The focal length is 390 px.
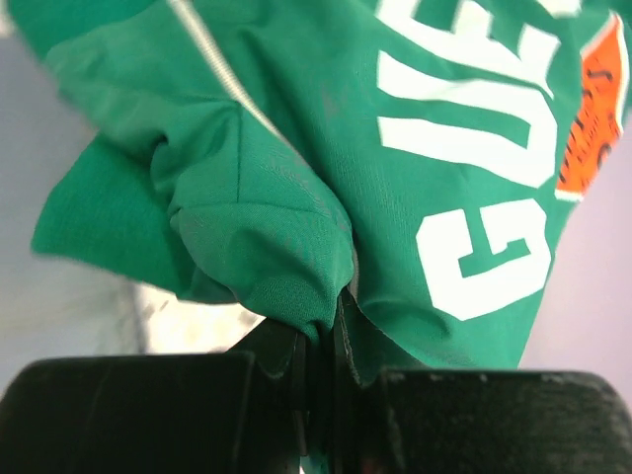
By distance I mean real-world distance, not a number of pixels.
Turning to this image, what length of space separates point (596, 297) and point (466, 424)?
0.57 metres

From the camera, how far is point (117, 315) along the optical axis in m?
0.32

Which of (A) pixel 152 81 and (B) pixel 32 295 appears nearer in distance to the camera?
(A) pixel 152 81

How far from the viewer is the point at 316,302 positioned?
3.78 inches

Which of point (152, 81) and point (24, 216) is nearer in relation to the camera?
point (152, 81)

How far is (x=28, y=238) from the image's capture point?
0.27 metres

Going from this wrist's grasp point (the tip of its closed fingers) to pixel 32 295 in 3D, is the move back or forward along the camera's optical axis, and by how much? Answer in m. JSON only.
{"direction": "forward", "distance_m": 0.122}

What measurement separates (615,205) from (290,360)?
505mm

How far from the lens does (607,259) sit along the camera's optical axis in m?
0.47

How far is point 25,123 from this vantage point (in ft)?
0.84

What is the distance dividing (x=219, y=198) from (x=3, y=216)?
0.25m

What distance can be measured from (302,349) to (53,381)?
0.06 m

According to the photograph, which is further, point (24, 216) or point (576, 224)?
point (576, 224)

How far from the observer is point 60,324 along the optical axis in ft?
0.92

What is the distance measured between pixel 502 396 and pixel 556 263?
0.58 m

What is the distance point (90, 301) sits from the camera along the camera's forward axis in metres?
0.29

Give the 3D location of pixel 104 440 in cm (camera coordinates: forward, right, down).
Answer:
(3.0, -1.7, 1.5)

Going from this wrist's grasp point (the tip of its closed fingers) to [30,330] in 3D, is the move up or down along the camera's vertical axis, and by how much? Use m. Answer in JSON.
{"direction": "down", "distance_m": 0.044}

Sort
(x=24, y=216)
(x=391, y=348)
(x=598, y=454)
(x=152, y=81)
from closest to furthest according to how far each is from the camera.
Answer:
1. (x=598, y=454)
2. (x=391, y=348)
3. (x=152, y=81)
4. (x=24, y=216)

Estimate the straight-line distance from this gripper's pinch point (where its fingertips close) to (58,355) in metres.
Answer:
0.24

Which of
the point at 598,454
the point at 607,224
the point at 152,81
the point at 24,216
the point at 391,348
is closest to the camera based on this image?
the point at 598,454

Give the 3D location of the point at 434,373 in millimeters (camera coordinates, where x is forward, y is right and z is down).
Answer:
(34, 10, 11)

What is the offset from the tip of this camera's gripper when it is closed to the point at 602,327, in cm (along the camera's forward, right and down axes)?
(34.6, 36.2, 9.1)

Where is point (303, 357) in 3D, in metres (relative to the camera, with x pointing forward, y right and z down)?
(0.077, -0.004, 0.023)

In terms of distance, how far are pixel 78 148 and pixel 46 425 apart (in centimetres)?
29.4

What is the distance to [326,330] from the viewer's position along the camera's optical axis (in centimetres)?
9.5

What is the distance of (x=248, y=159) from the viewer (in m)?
0.10
